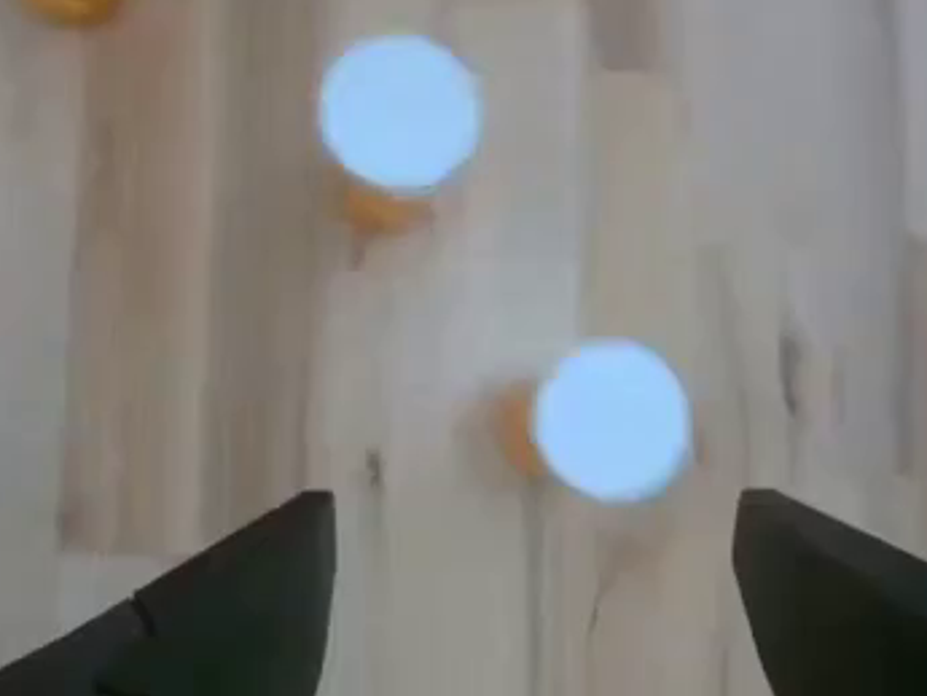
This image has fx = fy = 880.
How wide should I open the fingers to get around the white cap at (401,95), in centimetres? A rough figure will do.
4 cm.
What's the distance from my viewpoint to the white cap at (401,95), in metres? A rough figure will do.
0.24 m.
